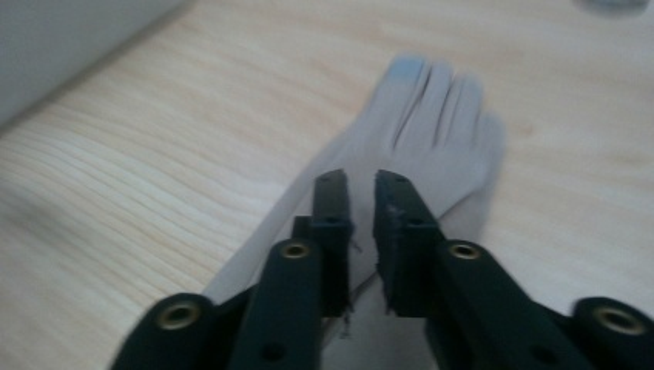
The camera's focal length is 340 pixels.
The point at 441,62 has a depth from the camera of 0.21 m.
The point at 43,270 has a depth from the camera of 0.15 m.
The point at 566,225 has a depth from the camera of 0.15 m.
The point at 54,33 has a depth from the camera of 0.20 m.
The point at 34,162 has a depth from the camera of 0.19 m.
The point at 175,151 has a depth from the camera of 0.19 m.
